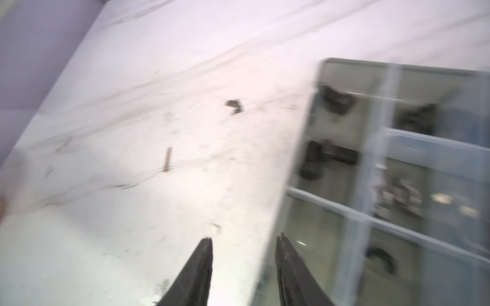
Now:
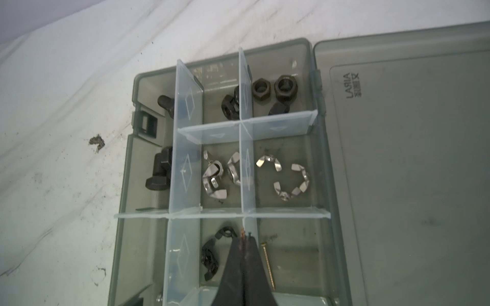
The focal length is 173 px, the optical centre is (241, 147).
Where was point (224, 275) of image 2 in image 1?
on the gripper
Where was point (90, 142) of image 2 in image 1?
[227, 104]
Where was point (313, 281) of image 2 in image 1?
out of view
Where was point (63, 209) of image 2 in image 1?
[187, 153]
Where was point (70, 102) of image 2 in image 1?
[213, 61]
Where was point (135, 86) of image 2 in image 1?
[322, 68]
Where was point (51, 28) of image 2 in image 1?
out of view
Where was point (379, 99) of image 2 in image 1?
out of view
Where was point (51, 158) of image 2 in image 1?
[185, 104]
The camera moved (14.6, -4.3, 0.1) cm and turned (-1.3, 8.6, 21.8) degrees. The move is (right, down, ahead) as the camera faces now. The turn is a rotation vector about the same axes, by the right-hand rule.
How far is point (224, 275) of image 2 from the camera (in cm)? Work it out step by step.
In image 1: it moves with the camera, so can't triangulate
Estimated depth: about 6.7 cm
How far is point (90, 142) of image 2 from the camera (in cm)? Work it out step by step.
In image 1: (227, 104)
Lens distortion: small
Corrected for the turn = (227, 104) rotated by (1.3, -8.6, -21.8) degrees = (184, 112)
Disparity in x = 184 - 90 = 94 px
Pixels from centre = 184 - 241 = -57 px
Depth = (focal length * move right - pixels from centre * move ahead) / disparity = (173 * 14.6 - (-57) * 0.1) / 94 = (2525.8 - (-5.7)) / 94 = 2531.5 / 94 = 26.9 cm
